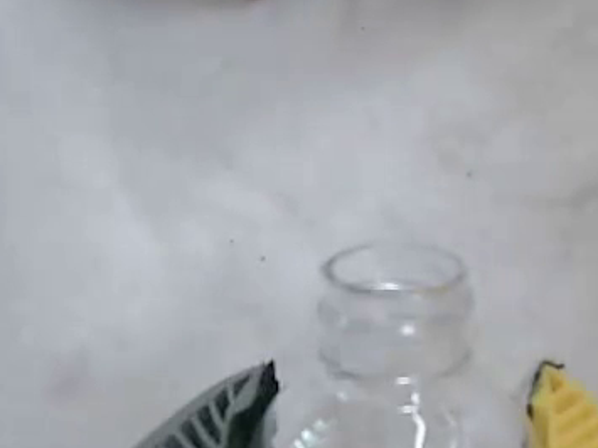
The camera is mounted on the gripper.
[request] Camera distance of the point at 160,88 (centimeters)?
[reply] about 17.3 cm
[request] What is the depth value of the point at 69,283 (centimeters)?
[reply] about 17.4 cm
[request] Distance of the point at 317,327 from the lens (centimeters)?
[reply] about 15.8 cm
